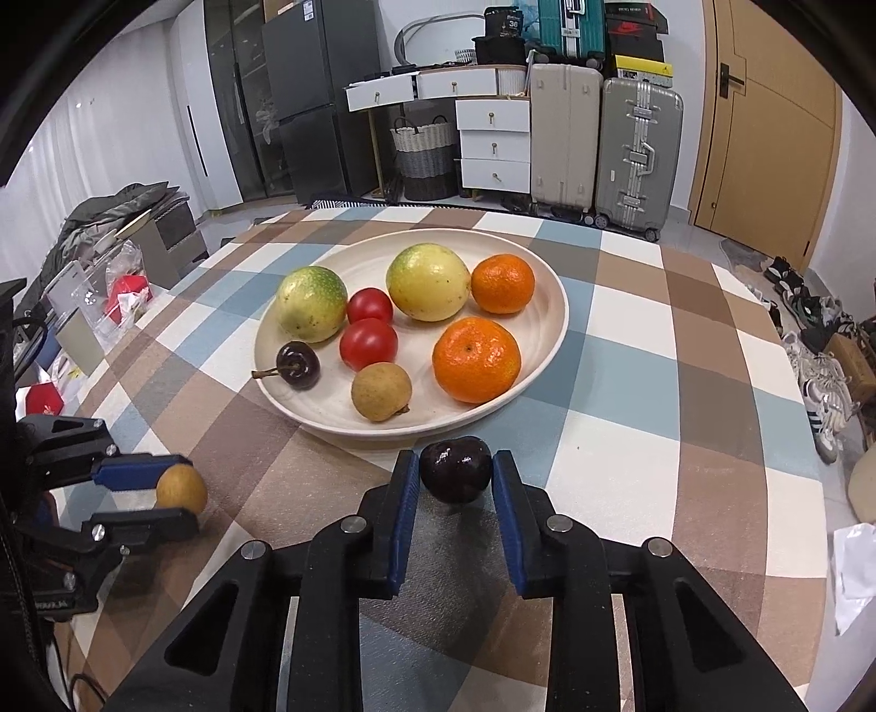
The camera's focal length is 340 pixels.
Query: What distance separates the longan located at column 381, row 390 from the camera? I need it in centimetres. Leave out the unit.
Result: 14.9
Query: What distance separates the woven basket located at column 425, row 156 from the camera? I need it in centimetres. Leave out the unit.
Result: 146.2
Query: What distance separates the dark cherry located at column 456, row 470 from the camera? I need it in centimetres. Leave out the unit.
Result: 11.5
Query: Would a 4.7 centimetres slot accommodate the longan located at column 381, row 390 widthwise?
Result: Yes
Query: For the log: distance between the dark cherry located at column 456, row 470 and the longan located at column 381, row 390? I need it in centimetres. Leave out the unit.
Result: 5.5
